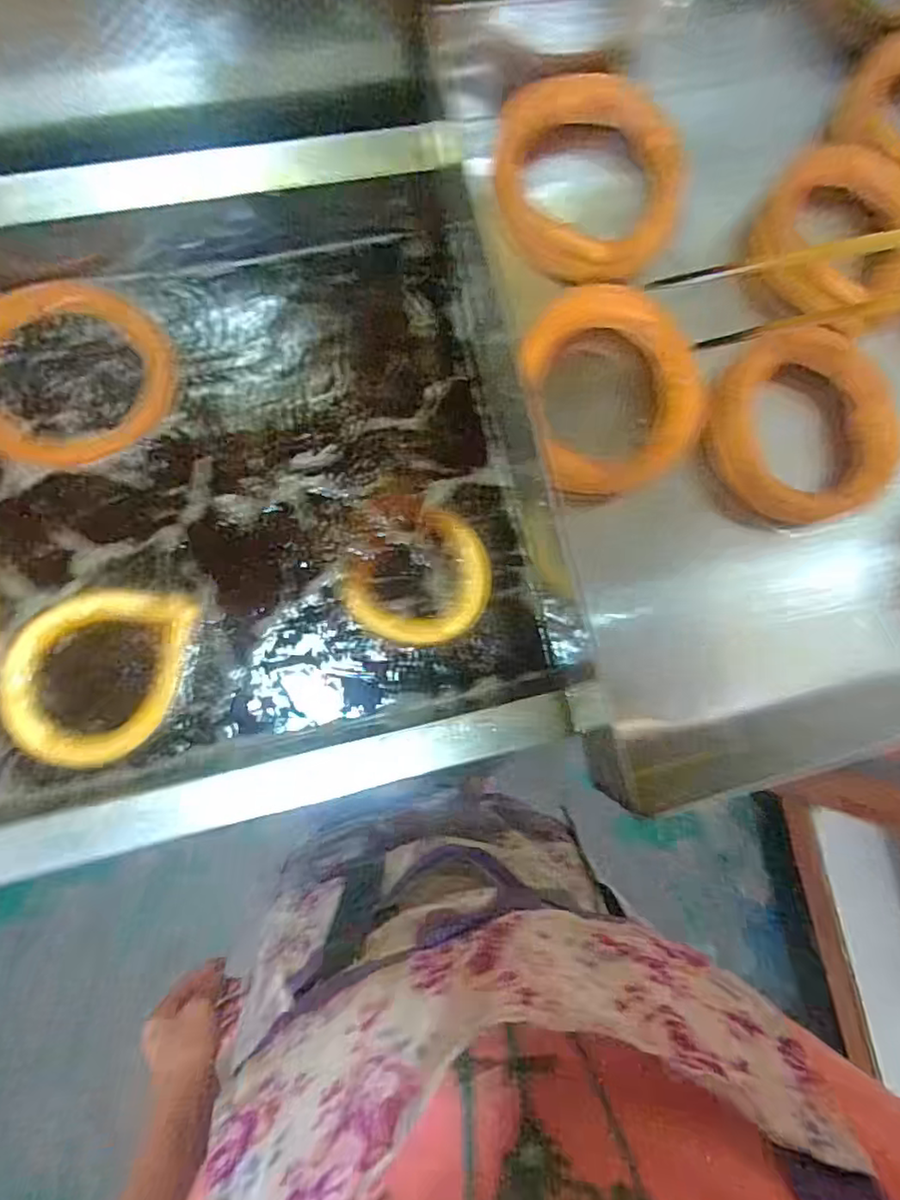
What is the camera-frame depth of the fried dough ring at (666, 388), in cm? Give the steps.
Opposite edges: (609, 284), (609, 498)
Real size across the line of sight ≈ 18.4 cm
Size in the image = 498 − 284 = 214 px
Focal length ≈ 620 px
Depth = focal length × real size ÷ size in the image = 620 × 18.4 ÷ 214 = 53.3 cm
